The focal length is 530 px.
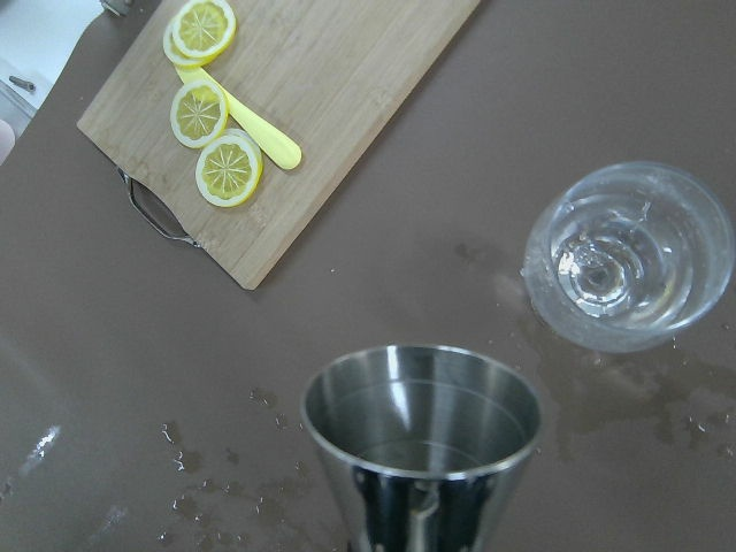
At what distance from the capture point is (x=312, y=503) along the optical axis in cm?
40.3

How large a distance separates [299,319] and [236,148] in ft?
0.49

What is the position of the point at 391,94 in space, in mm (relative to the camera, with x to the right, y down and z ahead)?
(18, -142, 414)

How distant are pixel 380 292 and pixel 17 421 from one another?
35.2 cm

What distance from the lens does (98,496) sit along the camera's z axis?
1.438ft

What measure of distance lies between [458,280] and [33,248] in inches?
17.60

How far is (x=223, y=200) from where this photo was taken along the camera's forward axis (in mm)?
439

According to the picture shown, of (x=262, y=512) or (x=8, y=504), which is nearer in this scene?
(x=262, y=512)

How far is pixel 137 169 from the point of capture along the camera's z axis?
489 millimetres

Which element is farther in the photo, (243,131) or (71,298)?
(71,298)

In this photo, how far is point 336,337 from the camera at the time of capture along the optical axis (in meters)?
0.44

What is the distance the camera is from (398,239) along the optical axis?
435 mm

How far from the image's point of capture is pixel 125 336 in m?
0.50

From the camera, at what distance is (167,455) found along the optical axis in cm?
44.2

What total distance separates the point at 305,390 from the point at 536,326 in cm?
23.9

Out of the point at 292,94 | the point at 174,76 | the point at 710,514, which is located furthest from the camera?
the point at 174,76

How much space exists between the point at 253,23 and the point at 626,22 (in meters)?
0.29

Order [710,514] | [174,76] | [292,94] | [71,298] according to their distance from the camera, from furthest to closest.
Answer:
1. [71,298]
2. [174,76]
3. [292,94]
4. [710,514]

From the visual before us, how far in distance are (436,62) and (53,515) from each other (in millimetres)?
478

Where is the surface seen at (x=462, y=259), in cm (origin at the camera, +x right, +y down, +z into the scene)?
(7.4, -1.5, 41.9)

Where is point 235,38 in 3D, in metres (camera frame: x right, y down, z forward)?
(-0.112, -0.203, 0.450)

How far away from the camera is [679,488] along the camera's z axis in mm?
353

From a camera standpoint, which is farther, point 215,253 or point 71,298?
point 71,298
